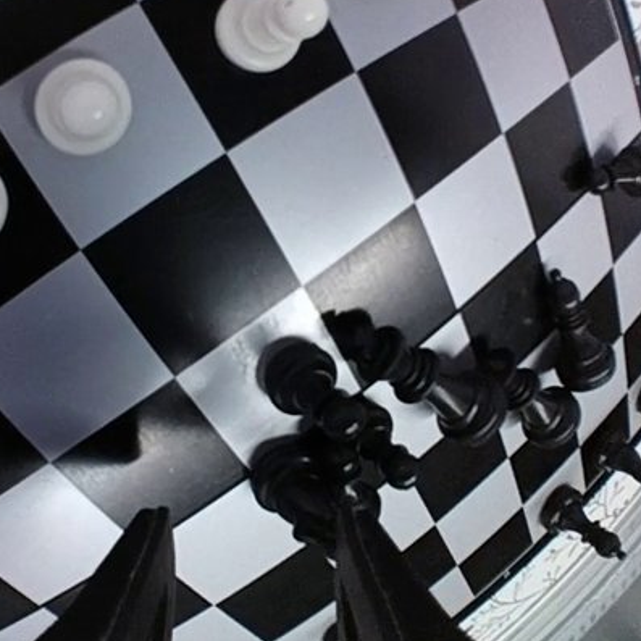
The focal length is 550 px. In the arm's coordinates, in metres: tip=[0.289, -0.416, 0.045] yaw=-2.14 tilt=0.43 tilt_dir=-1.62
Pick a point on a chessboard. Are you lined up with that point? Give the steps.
Chessboard: pixel (55, 383)
Where the gripper would land: (217, 467)
Error right in the image: about -0.032 m
Error up in the image: about 0.026 m
Image right, in the arm's axes = (cos(yaw), sin(yaw)) = (cos(-2.14), sin(-2.14)) = (-0.539, -0.842)
Image up, in the arm's axes = (-sin(yaw), cos(yaw)) = (0.842, -0.539)
Move = error right * image right + error up * image up = -0.032 * (-0.539, -0.842) + 0.026 * (0.842, -0.539) = (0.039, 0.013) m
Target = tip + move = (0.289, -0.416) + (0.039, 0.013) = (0.328, -0.403) m
Distance to move = sqrt(0.039^2 + 0.013^2) = 0.041 m
Lined up (within 0.02 m)? 0.041 >= 0.02, so no
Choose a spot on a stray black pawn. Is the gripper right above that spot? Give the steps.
Stray black pawn: pixel (586, 365)
Where the gripper would land: (217, 467)
Error right in the image: about 0.105 m
Error up in the image: about 0.009 m
Image right, in the arm's axes = (cos(yaw), sin(yaw)) = (cos(-2.14), sin(-2.14)) = (-0.539, -0.842)
Image up, in the arm's axes = (-sin(yaw), cos(yaw)) = (0.842, -0.539)
Move = error right * image right + error up * image up = 0.105 * (-0.539, -0.842) + 0.009 * (0.842, -0.539) = (-0.049, -0.093) m
Target = tip + move = (0.289, -0.416) + (-0.049, -0.093) = (0.240, -0.509) m
Distance to move = sqrt((-0.049)^2 + (-0.093)^2) = 0.105 m
Lined up (within 0.02 m)? 0.105 >= 0.02, so no
